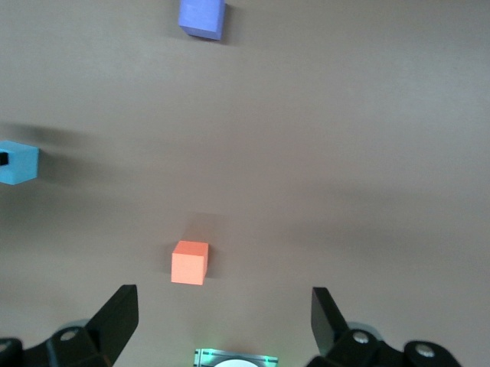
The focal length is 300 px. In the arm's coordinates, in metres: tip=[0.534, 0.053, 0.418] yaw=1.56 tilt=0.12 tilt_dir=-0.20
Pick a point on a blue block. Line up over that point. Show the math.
Blue block: pixel (201, 17)
Where the gripper would land: (244, 164)
Error right in the image ≈ -0.063 m
Error up in the image ≈ 0.241 m
Image right, in the arm's axes = (cos(yaw), sin(yaw)) = (cos(1.56), sin(1.56)) = (0.011, 1.000)
Image up, in the arm's axes = (-sin(yaw), cos(yaw)) = (-1.000, 0.011)
Move = error right × image right + error up × image up = -0.063 × (0.011, 1.000) + 0.241 × (-1.000, 0.011) = (-0.242, -0.060) m
Target = tip + move = (0.534, 0.053) + (-0.242, -0.060) = (0.292, -0.007) m
Length of the move = √((-0.242)² + (-0.060)²) = 0.249 m
Lined up before moving (within 0.02 m)? 0.249 ≥ 0.02, so no
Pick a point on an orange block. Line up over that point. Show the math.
Orange block: pixel (189, 255)
Where the gripper would land: (244, 164)
Error right in the image ≈ -0.103 m
Error up in the image ≈ -0.163 m
Image right, in the arm's axes = (cos(yaw), sin(yaw)) = (cos(1.56), sin(1.56)) = (0.011, 1.000)
Image up, in the arm's axes = (-sin(yaw), cos(yaw)) = (-1.000, 0.011)
Move = error right × image right + error up × image up = -0.103 × (0.011, 1.000) + (-0.163) × (-1.000, 0.011) = (0.162, -0.105) m
Target = tip + move = (0.534, 0.053) + (0.162, -0.105) = (0.696, -0.052) m
Length of the move = √(0.162² + (-0.105)²) = 0.193 m
Lined up before moving (within 0.02 m)? 0.193 ≥ 0.02, so no
